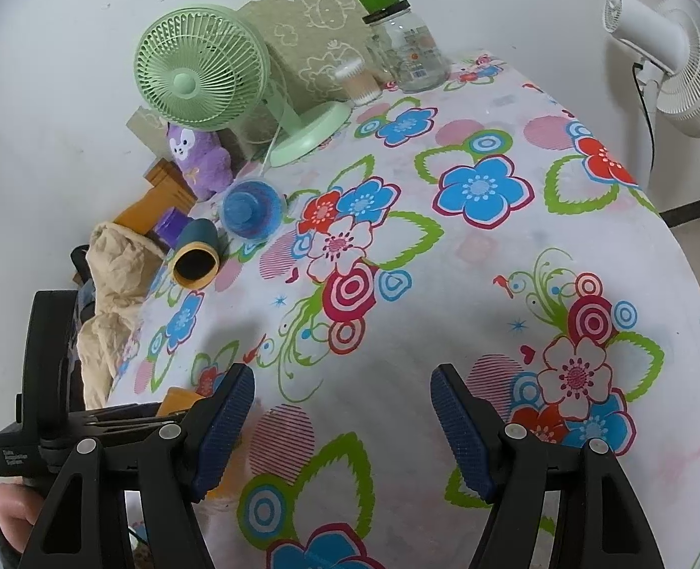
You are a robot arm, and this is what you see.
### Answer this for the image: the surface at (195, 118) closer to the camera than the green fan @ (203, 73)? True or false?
false

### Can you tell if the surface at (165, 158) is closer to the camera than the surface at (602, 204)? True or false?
false

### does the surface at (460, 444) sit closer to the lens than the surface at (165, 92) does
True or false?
true

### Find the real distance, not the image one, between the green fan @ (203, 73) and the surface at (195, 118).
3.4 in

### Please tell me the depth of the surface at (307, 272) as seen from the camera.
10.8 in

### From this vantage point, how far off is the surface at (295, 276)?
11.1 in

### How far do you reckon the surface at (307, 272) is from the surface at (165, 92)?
14.3 in

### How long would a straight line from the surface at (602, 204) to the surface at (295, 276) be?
10.3 in

